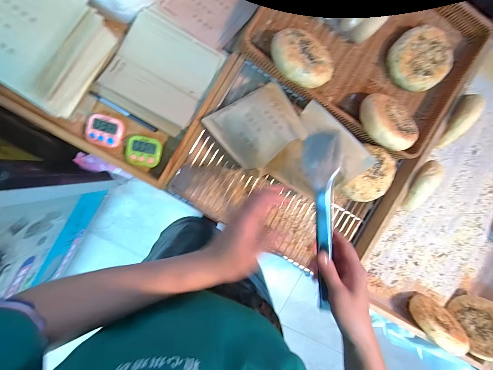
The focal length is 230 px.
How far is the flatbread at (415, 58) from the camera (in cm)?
46.0
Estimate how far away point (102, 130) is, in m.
0.440
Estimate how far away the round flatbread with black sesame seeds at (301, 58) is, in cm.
40.5
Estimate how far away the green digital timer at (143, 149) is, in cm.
46.8
